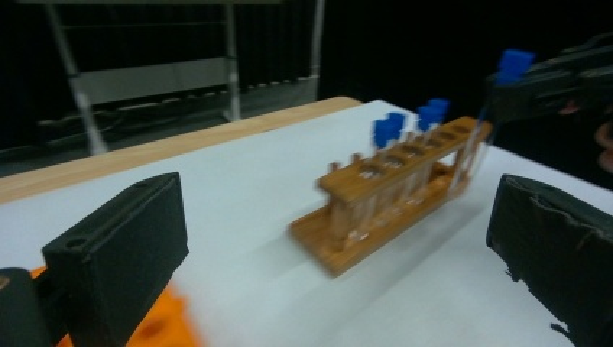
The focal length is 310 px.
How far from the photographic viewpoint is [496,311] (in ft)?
0.828

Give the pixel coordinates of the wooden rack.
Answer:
(391,195)

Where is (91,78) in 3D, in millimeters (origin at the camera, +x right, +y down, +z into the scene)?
(-997, -442, 1444)

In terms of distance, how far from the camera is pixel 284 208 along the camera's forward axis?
344 mm

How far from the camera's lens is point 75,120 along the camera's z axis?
6.126ft

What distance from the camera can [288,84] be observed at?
105.10 inches

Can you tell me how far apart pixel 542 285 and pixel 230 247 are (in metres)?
0.258

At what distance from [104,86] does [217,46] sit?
31.59 inches

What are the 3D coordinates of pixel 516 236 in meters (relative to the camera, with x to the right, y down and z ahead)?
(0.052, 0.015, 0.077)

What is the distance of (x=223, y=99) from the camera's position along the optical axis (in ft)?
7.518

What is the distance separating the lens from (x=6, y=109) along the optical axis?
130.2cm

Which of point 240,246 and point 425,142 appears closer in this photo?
point 240,246

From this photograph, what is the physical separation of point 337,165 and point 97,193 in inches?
10.56

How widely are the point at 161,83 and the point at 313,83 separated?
1405mm

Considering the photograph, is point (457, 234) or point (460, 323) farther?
point (457, 234)

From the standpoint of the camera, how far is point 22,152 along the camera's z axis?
155.0 centimetres

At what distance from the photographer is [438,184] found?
377 millimetres

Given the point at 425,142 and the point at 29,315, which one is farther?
the point at 425,142
